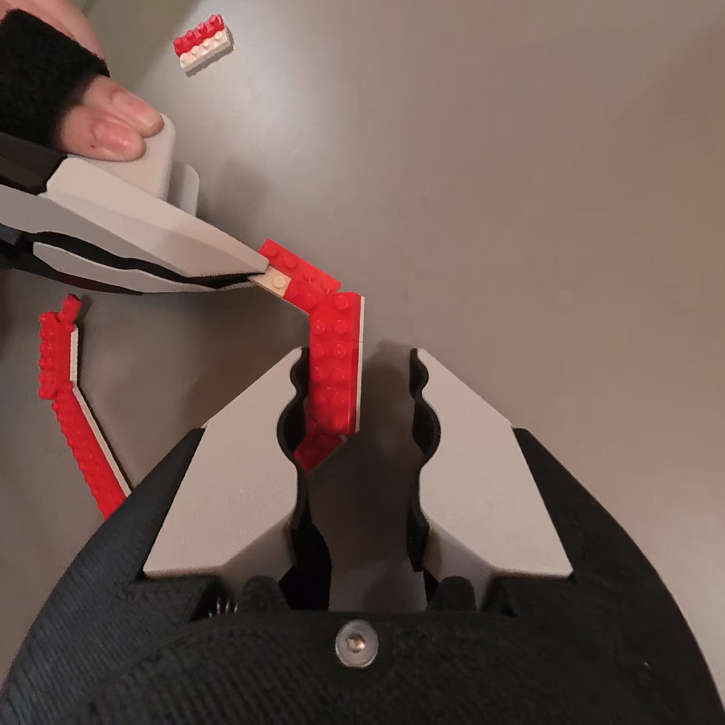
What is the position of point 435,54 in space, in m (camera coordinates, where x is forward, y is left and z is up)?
(0.183, -0.034, 0.142)

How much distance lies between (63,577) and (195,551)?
2.1 centimetres

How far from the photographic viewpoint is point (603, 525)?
0.223 ft

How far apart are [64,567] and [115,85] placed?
224 mm

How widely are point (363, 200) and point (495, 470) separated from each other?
14.3cm

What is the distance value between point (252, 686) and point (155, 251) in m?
0.125

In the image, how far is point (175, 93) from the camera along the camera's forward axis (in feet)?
0.758

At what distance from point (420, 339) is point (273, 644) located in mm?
126

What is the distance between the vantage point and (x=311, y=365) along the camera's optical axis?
13.3 centimetres

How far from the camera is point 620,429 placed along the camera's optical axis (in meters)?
0.132

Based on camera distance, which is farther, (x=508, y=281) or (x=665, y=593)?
(x=508, y=281)

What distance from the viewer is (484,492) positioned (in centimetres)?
7.5

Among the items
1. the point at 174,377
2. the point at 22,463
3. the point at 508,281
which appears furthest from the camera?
the point at 22,463

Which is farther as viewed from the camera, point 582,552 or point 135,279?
point 135,279

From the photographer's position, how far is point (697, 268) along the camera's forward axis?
0.135 metres

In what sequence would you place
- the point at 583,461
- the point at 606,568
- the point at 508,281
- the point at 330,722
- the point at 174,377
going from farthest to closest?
the point at 174,377 → the point at 508,281 → the point at 583,461 → the point at 606,568 → the point at 330,722

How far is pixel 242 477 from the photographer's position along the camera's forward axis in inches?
3.11

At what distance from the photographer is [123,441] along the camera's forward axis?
195 millimetres

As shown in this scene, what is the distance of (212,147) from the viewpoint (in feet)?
0.704

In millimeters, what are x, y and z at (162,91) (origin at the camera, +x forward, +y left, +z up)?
(235, 121, 161)

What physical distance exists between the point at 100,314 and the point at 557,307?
0.777ft

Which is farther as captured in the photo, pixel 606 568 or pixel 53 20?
pixel 53 20

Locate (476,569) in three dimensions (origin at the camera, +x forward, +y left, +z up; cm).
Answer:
(6.2, -2.0, -3.6)
